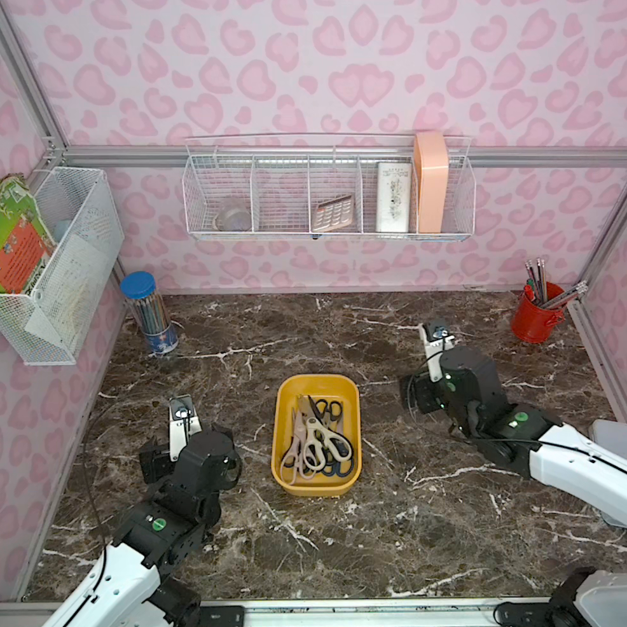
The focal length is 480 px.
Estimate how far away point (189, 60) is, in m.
0.86
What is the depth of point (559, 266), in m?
1.22
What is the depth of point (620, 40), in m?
0.83
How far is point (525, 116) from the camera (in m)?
0.94
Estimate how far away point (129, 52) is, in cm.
84.9
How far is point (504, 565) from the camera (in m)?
0.81
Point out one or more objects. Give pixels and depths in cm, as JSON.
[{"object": "pink pencil case", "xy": [432, 147], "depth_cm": 83.6}, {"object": "long white wire shelf", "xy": [278, 187], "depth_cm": 102.1}, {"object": "green red booklet", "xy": [4, 243], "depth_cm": 73.1}, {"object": "pink calculator", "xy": [333, 213], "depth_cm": 96.0}, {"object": "red pen cup", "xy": [538, 321], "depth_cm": 108.5}, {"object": "white paper sheet", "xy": [65, 304], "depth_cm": 83.9}]
